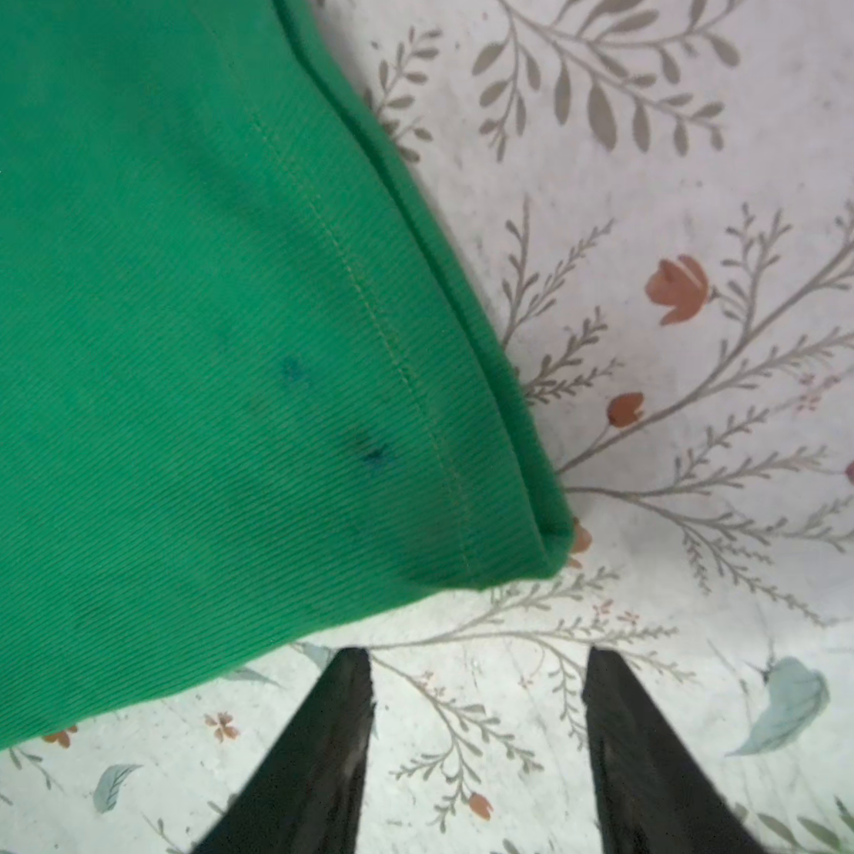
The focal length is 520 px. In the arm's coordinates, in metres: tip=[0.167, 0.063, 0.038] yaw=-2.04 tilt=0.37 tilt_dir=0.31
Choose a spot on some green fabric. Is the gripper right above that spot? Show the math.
Green fabric: at (137, 421)
Where the gripper would land: (503, 594)
Offset right in the image: about -0.090 m
Offset up in the image: about 0.034 m
Image right, in the arm's axes = (cos(yaw), sin(yaw)) = (cos(-2.04), sin(-2.04)) = (-0.452, -0.892)
Image up, in the arm's axes = (-sin(yaw), cos(yaw)) = (0.892, -0.452)
Move = offset right * image right + offset up * image up = -0.090 * (-0.452, -0.892) + 0.034 * (0.892, -0.452) = (0.071, 0.065) m
Goal = tip + move = (0.167, 0.063) + (0.071, 0.065) = (0.238, 0.128) m
Distance to move = sqrt(0.071^2 + 0.065^2) = 0.096 m
Lined up (within 0.02 m)? 0.096 >= 0.02, so no
